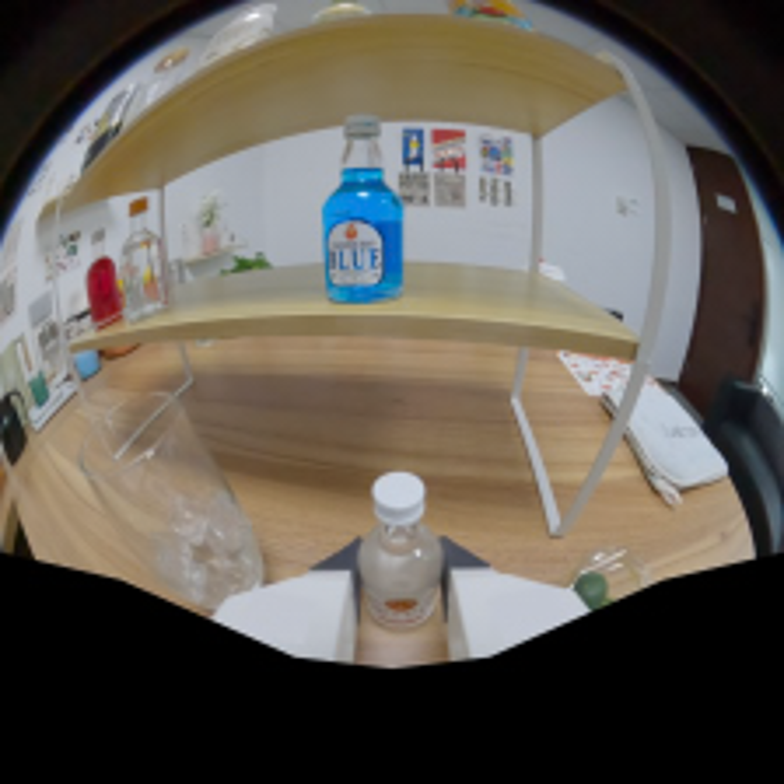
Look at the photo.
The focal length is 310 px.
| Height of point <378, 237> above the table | 8 inches |
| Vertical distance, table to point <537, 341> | 6 inches |
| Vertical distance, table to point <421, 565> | 4 inches |
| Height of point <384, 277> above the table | 7 inches |
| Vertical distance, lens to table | 8 inches |
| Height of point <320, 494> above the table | 0 inches |
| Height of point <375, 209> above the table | 8 inches |
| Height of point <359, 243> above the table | 7 inches |
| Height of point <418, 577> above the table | 4 inches |
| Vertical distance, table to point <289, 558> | 0 inches |
